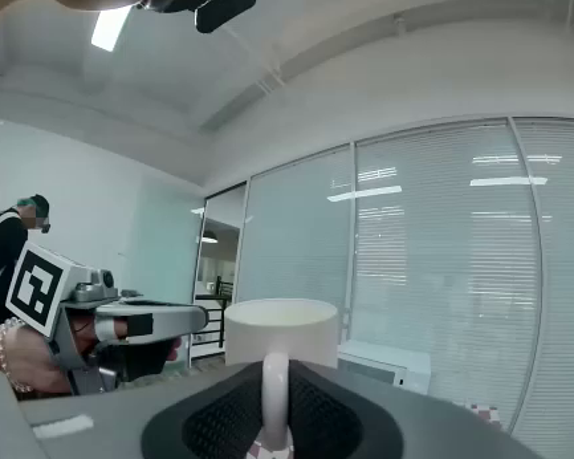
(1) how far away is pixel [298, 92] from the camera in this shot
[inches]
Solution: 90.0 in
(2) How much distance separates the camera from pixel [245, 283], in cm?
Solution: 197.1 cm
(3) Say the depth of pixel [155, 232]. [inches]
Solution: 95.1 in
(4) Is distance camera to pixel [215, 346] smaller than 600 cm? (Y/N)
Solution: Y
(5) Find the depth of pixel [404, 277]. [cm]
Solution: 110.5 cm
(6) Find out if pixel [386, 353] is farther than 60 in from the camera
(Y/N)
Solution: N
